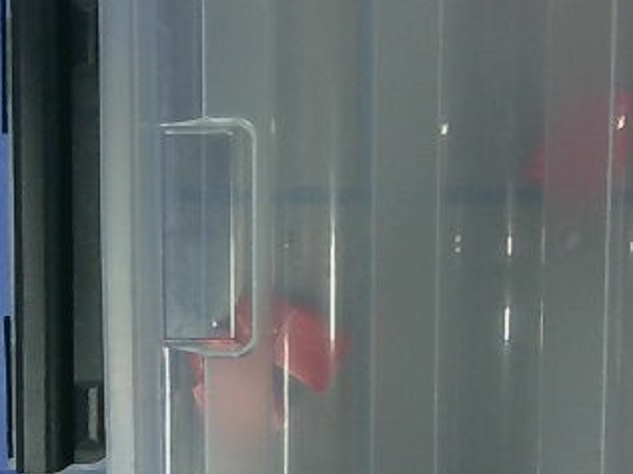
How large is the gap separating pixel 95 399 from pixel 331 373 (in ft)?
0.29

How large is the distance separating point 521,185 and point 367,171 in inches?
2.13

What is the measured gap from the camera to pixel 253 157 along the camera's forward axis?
1.074 ft

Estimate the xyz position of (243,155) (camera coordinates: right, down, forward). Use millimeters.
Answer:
(-26, -29, 327)

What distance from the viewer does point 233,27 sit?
32.5 centimetres

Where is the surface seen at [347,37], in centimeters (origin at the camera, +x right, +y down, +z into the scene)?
(1.1, -7.0, 32.3)

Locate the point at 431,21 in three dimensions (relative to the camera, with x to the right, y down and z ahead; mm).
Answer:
(40, -75, 322)

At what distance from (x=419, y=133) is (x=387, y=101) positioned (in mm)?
16

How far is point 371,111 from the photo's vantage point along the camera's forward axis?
32.5 centimetres

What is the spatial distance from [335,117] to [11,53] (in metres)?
0.12

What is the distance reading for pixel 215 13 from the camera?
1.065 feet

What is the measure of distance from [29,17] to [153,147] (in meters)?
0.06

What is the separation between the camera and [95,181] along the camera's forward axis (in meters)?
0.34

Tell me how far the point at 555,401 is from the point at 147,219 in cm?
15.9

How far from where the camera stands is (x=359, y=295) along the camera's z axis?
328 millimetres

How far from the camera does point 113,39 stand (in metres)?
0.33

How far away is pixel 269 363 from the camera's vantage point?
1.088 feet

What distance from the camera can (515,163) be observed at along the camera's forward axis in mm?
324
